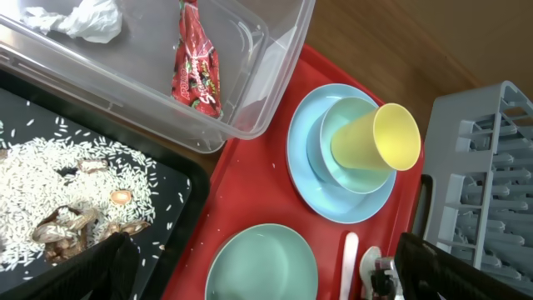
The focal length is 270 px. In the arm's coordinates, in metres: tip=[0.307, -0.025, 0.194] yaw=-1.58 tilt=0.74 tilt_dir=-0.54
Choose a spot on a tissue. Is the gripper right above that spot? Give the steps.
Tissue: pixel (79, 19)
Where the gripper would land: (182, 212)
Offset right in the image ≈ -0.102 m
Offset up in the image ≈ 0.171 m
Image right, in the arm's axes = (cos(yaw), sin(yaw)) = (cos(-1.58), sin(-1.58)) = (-0.009, -1.000)
Image up, in the arm's axes = (-sin(yaw), cos(yaw)) = (1.000, -0.009)
Move = offset right × image right + offset up × image up = -0.102 × (-0.009, -1.000) + 0.171 × (1.000, -0.009) = (0.172, 0.100) m
New position = tip + move = (0.307, -0.025) + (0.172, 0.100) = (0.479, 0.075) m
Length of the move = √(0.172² + 0.100²) = 0.199 m
Lined up (within 0.02 m)? 0.199 ≥ 0.02, so no
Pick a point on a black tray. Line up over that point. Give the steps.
Black tray: pixel (50, 108)
Where the gripper would land: (182, 212)
Offset right in the image ≈ -0.121 m
Offset up in the image ≈ 0.094 m
Image right, in the arm's axes = (cos(yaw), sin(yaw)) = (cos(-1.58), sin(-1.58)) = (-0.009, -1.000)
Image up, in the arm's axes = (-sin(yaw), cos(yaw)) = (1.000, -0.009)
Move = offset right × image right + offset up × image up = -0.121 × (-0.009, -1.000) + 0.094 × (1.000, -0.009) = (0.095, 0.120) m
New position = tip + move = (0.307, -0.025) + (0.095, 0.120) = (0.402, 0.095) m
Length of the move = √(0.095² + 0.120²) = 0.153 m
Lined up before the move (within 0.02 m)? 0.153 ≥ 0.02, so no
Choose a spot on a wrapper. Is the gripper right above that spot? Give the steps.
Wrapper: pixel (196, 62)
Where the gripper would land: (182, 212)
Offset right in the image ≈ 0.005 m
Offset up in the image ≈ 0.162 m
Image right, in the arm's axes = (cos(yaw), sin(yaw)) = (cos(-1.58), sin(-1.58)) = (-0.009, -1.000)
Image up, in the arm's axes = (-sin(yaw), cos(yaw)) = (1.000, -0.009)
Move = offset right × image right + offset up × image up = 0.005 × (-0.009, -1.000) + 0.162 × (1.000, -0.009) = (0.162, -0.006) m
New position = tip + move = (0.307, -0.025) + (0.162, -0.006) = (0.469, -0.031) m
Length of the move = √(0.162² + (-0.006)²) = 0.162 m
Lined up (within 0.02 m)? 0.162 ≥ 0.02, so no
